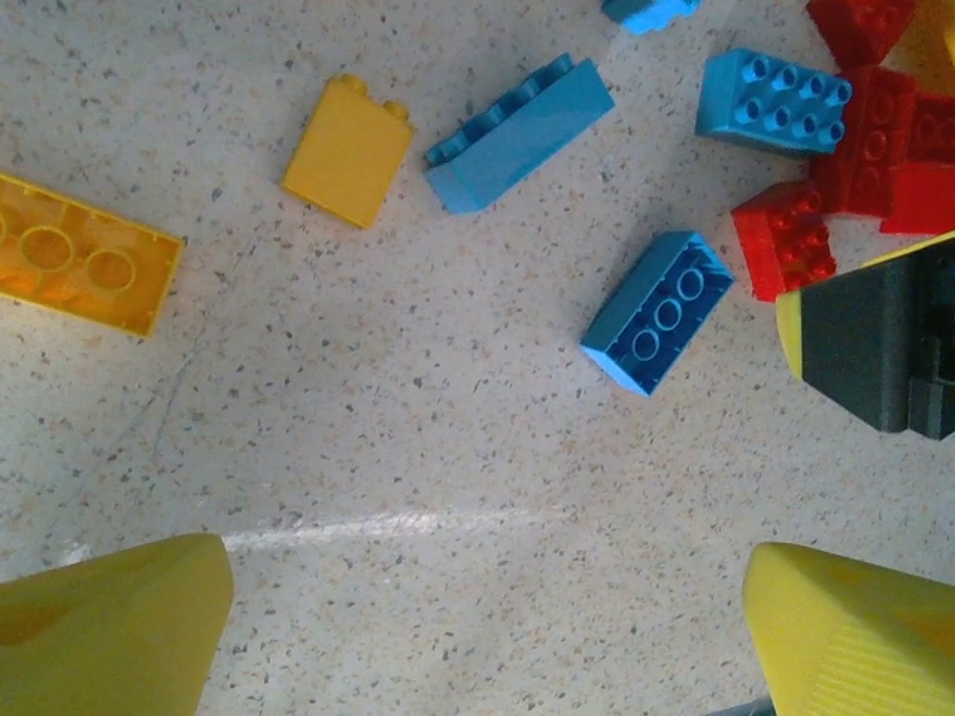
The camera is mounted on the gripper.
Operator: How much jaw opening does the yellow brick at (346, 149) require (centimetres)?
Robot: Roughly 3.1 centimetres
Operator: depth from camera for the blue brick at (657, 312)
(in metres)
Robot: Roughly 0.235 metres
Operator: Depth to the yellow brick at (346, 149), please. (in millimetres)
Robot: Roughly 189 millimetres
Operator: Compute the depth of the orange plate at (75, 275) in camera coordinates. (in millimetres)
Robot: Roughly 165 millimetres
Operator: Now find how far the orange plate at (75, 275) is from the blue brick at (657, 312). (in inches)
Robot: Roughly 7.9 inches
